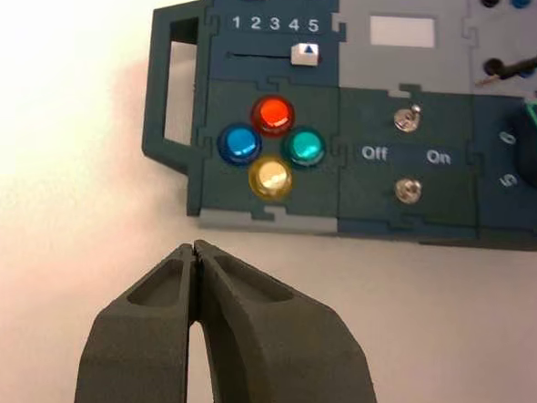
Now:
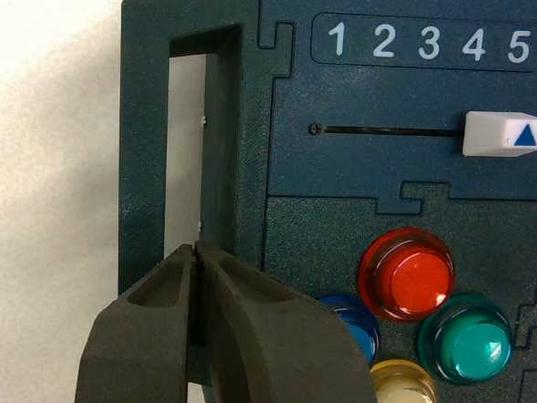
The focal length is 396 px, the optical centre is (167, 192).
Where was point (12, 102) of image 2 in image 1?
[103, 84]
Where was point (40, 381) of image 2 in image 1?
[99, 230]
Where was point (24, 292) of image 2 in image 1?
[97, 177]
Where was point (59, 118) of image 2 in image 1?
[124, 92]
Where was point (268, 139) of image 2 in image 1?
[203, 61]
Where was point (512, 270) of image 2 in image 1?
[313, 116]
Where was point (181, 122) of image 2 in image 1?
[183, 94]
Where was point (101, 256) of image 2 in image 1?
[139, 160]
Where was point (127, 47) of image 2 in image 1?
[154, 31]
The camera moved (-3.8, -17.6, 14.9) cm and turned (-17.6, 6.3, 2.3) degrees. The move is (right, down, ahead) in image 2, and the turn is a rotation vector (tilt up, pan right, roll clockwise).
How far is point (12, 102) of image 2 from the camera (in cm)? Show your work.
In image 1: (103, 84)
Lens distortion: small
Corrected for the turn = (103, 84) rotated by (17.6, -6.3, -2.3) degrees = (36, -65)
Parallax in y = -65 - 102 = -167 px
Pixels from centre = -65 - 192 = -257 px
Depth = (focal length × move down - pixels from centre × move ahead) / parallax = (396 × (-17.6) - (-257) × 14.9) / (-167) = (-6969.6 - (-3829.3)) / (-167) = -3140.3 / (-167) = 18.8 cm
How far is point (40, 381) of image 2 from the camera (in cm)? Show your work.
In image 1: (99, 230)
Lens distortion: small
Corrected for the turn = (99, 230) rotated by (17.6, -6.3, -2.3) degrees = (50, 110)
Parallax in y = 110 - 381 = -271 px
Pixels from centre = 110 - 192 = -82 px
Depth = (focal length × move down - pixels from centre × move ahead) / parallax = (396 × (-17.6) - (-82) × 14.9) / (-271) = (-6969.6 - (-1221.8)) / (-271) = -5747.8 / (-271) = 21.2 cm
